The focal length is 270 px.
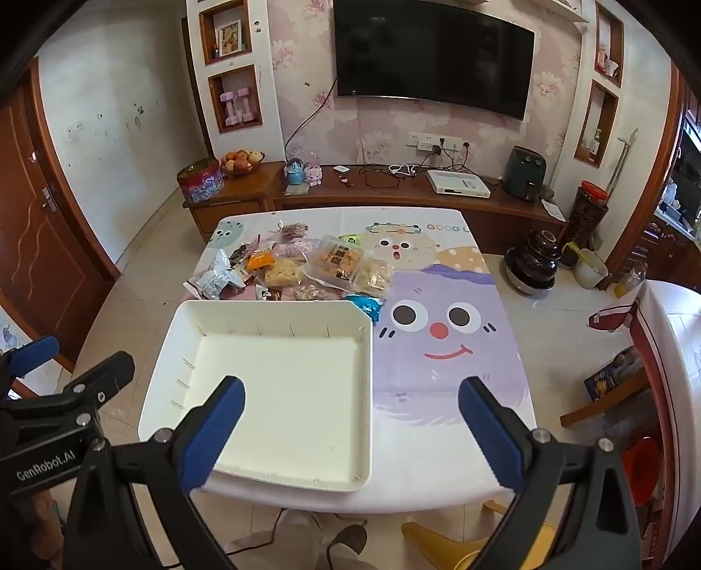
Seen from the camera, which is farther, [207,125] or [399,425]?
[207,125]

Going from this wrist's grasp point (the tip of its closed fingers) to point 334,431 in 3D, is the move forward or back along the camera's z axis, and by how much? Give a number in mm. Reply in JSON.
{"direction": "forward", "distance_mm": 210}

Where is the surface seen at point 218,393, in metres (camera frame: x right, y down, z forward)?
(-0.054, 0.037, 0.094)

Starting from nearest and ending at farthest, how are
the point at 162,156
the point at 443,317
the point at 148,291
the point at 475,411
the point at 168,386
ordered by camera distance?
the point at 475,411
the point at 168,386
the point at 443,317
the point at 148,291
the point at 162,156

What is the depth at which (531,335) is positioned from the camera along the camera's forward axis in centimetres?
115.4

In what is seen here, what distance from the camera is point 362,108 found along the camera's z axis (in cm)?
122.0

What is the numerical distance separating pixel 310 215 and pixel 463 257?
384mm

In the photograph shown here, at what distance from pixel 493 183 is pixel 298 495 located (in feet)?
5.859

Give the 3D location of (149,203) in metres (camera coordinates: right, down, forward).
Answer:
(-1.880, -0.920, 1.844)

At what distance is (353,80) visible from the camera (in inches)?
41.00

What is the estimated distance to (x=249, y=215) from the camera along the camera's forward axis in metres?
0.680

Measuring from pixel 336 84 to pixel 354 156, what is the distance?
479mm

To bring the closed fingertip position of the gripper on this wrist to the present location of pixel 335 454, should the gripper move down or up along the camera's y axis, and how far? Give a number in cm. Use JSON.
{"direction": "down", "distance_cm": 16.8}

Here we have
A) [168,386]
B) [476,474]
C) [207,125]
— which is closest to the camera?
[476,474]

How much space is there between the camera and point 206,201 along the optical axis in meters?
1.151

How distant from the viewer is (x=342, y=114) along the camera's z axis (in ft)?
4.122

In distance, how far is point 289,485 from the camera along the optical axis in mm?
227

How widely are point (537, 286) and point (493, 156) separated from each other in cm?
85.8

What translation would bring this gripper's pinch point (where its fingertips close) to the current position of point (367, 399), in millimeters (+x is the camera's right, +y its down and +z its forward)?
(18, 78, 172)

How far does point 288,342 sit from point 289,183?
4.006 feet

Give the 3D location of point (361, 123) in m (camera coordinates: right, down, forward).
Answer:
(0.056, -1.028, 1.296)

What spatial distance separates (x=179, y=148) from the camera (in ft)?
6.769

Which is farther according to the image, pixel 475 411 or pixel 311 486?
pixel 311 486

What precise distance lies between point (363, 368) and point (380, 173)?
1.360 meters

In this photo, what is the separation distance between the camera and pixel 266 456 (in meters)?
0.314

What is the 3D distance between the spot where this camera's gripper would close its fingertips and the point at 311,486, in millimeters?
198
